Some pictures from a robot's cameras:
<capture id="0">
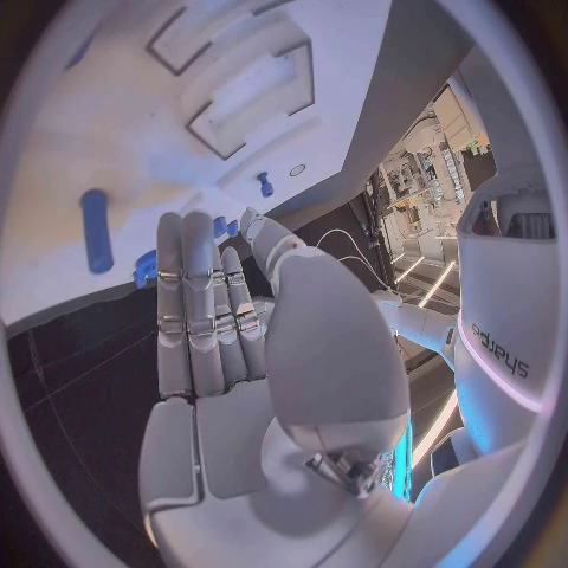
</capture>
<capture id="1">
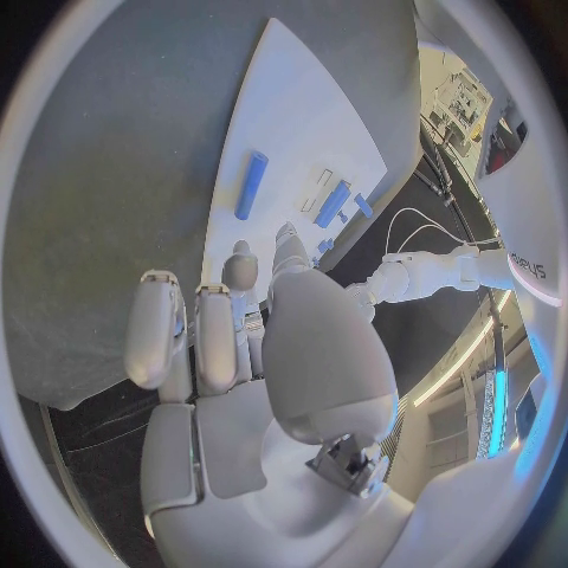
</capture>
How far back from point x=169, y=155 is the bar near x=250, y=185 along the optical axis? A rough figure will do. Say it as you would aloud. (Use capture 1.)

four centimetres

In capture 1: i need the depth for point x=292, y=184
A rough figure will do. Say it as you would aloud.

sixteen centimetres

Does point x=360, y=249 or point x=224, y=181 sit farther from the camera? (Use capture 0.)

point x=360, y=249

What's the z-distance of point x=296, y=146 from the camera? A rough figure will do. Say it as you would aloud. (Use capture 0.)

fourteen centimetres

